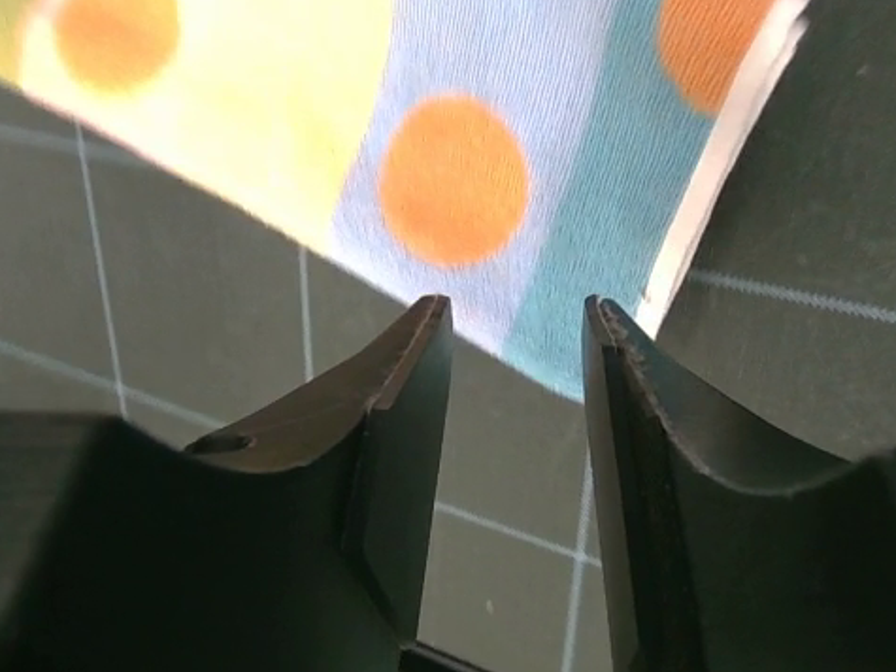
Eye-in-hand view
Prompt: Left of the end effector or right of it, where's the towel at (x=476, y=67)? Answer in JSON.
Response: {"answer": "left"}

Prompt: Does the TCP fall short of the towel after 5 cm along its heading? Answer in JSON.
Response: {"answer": true}

